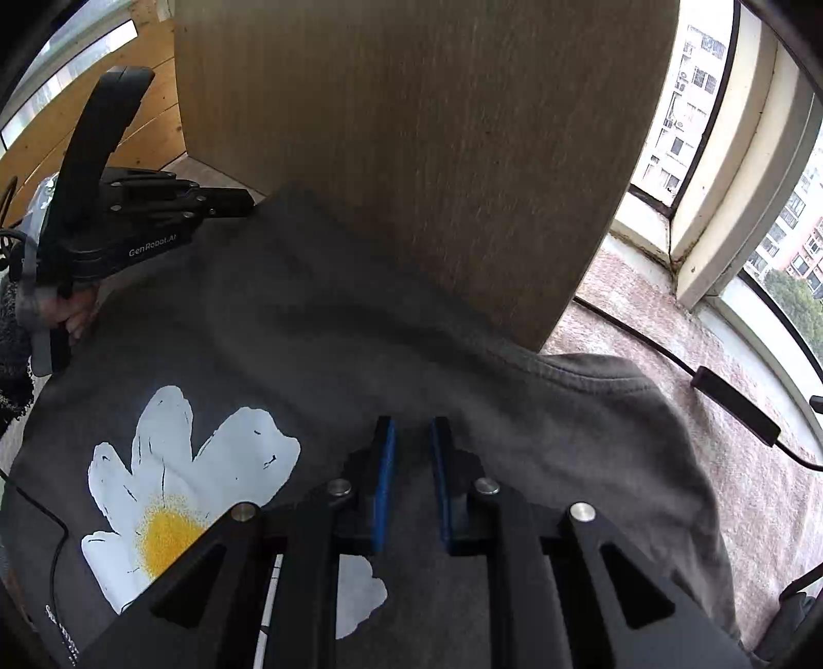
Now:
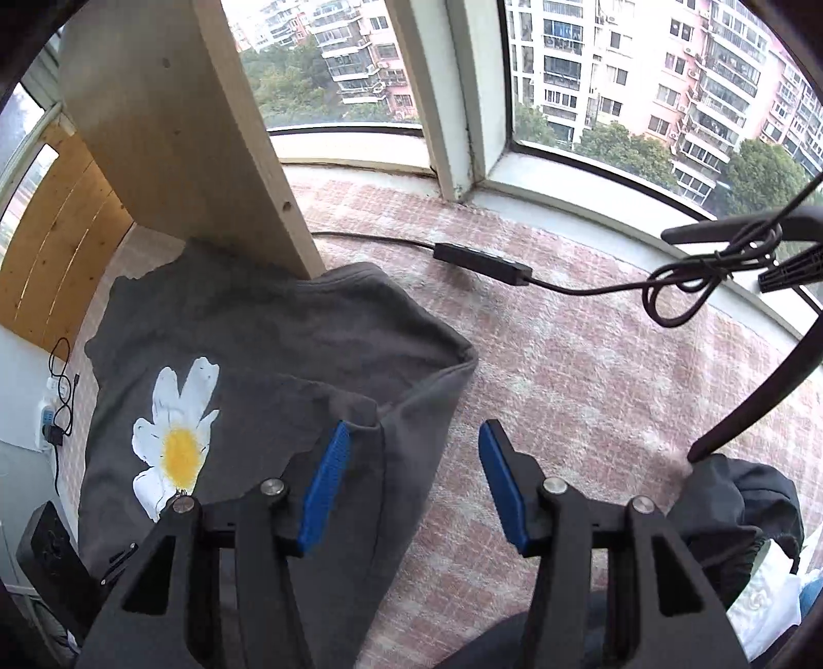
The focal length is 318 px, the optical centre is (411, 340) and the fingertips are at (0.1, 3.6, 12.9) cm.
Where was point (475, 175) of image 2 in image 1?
[712, 288]
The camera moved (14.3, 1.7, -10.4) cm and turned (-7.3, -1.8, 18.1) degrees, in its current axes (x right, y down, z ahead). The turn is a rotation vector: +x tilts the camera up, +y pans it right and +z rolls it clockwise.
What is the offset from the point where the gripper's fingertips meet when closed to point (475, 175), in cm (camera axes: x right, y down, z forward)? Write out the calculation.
In image 1: (712, 288)
Lens distortion: too large to triangulate
Depth ~ 23.6 cm
Right of the camera ~ 5.4 cm
Down from the camera ~ -13.8 cm
Offset = (right, down, depth) - fingertips = (5.4, -13.8, 23.6) - (0.1, 3.6, 12.9) = (5.3, -17.4, 10.7) cm
Would closing now pinch that exact spot? no
